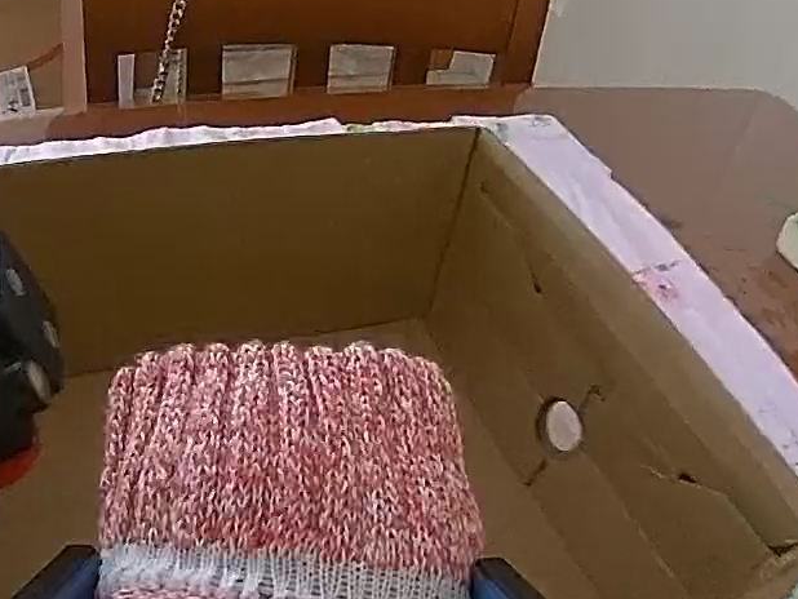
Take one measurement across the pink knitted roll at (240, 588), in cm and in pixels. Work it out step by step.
Real size: about 5.3 cm
Endpoints: (100, 588), (466, 588)
Size in the image = 466 - 100 = 366 px
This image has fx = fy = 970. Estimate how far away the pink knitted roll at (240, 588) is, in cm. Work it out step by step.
Distance from the camera = focal length * real size / size in the image = 970 * 5.3 / 366 = 14.0 cm
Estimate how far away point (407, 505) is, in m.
0.146
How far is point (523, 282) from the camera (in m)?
0.372
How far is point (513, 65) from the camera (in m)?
0.739
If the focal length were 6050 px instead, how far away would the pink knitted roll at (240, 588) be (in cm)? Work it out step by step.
Distance from the camera = focal length * real size / size in the image = 6050 * 5.3 / 366 = 87.6 cm
